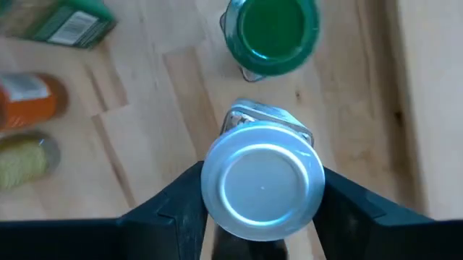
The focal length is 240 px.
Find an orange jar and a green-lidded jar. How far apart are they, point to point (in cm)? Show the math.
Orange jar: pixel (30, 101), depth ≈ 17.9 cm
Green-lidded jar: pixel (271, 32), depth ≈ 10.7 cm
Gap in the image plane ≈ 17.7 cm
Depth gap = 17.9 − 10.7 = 7.2 cm
Distance = √(gap in the image plane² + depth gap²) = √(17.7² + 7.2²) = 19.1 cm
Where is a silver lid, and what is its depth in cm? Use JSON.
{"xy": [262, 189], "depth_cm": 8.2}
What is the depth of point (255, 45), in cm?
10.8
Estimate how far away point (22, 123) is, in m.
0.178
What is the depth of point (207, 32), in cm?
20.8
